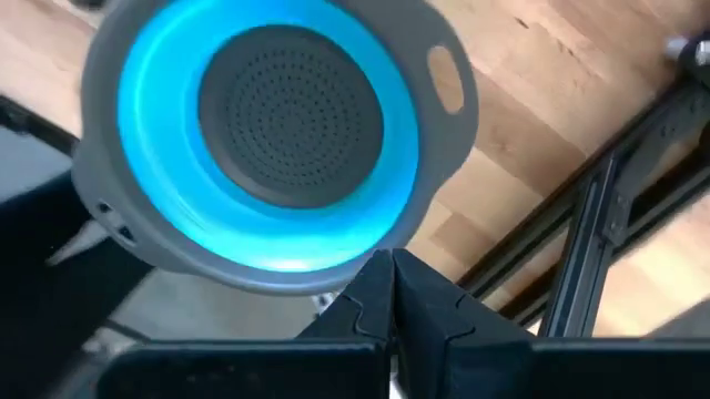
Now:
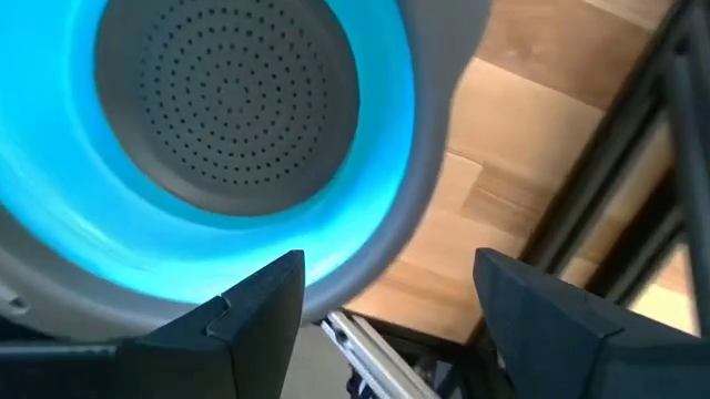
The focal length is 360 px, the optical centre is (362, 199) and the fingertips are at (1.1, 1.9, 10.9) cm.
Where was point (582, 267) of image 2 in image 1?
[502, 296]
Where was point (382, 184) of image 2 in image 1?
[385, 214]
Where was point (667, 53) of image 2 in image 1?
[588, 178]
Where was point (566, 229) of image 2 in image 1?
[497, 269]
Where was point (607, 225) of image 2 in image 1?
[525, 273]
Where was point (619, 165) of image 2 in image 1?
[542, 237]
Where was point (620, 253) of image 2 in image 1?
[529, 294]
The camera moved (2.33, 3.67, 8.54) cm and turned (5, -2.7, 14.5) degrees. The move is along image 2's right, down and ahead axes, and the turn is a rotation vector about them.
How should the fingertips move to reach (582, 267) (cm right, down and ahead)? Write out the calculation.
Match in image 1: (502, 296)
Lens distortion: small
Without the rotation = (502, 296) rotated by (-5, 2.7, -14.5) degrees = (550, 290)
Shift in x = 550 - 582 = -32 px
Pixels from centre = 550 - 362 = 188 px
Depth = (focal length · move right - pixels from centre · move ahead) / shift = (360 · 2.33 - 188 · 8.54) / (-32) = (838.8 - 1605.52) / (-32) = -766.72 / (-32) = 24.0 cm
Right of the camera ≈ 14.8 cm
Down from the camera ≈ 4.6 cm
From the fingertips = (right, down, depth) - fingertips = (14.8, 4.6, 24.0) - (1.1, 1.9, 10.9) = (13.7, 2.7, 13.1) cm
Is that point where the fingertips would close? no
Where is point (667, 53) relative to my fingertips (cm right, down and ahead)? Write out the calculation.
Match in image 1: (588, 178)
Lens distortion: small
Without the rotation = (588, 178) rotated by (-5, 2.7, -14.5) degrees = (601, 150)
Shift in y = 150 - 53 = 97 px
Pixels from centre = 150 - 199 = -49 px
Depth = (focal length · move down - pixels from centre · move ahead) / shift = (360 · 3.67 - (-49) · 8.54) / 97 = (1321.2 - (-418.46)) / 97 = 1739.66 / 97 = 17.9 cm
Right of the camera ≈ 15.4 cm
Down from the camera ≈ -7.3 cm
From the fingertips = (right, down, depth) - fingertips = (15.4, -7.3, 17.9) - (1.1, 1.9, 10.9) = (14.3, -9.2, 7.0) cm
Is that point where the fingertips would close? no
